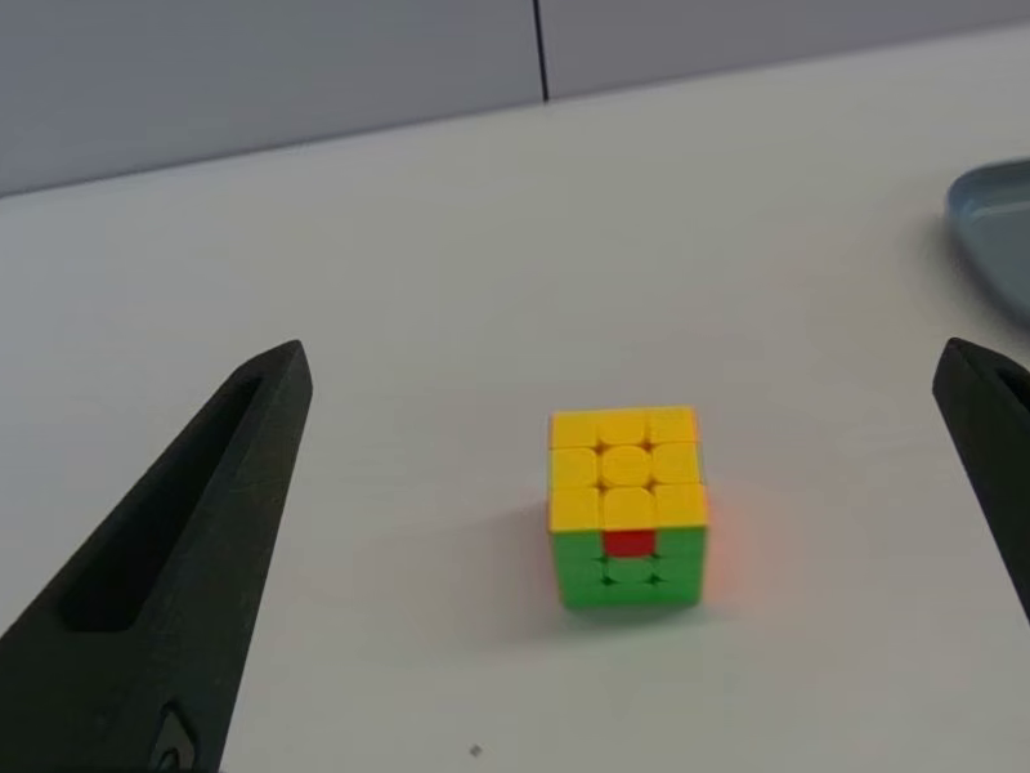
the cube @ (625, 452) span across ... 5.5 centimetres
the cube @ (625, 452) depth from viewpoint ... 30.8 centimetres
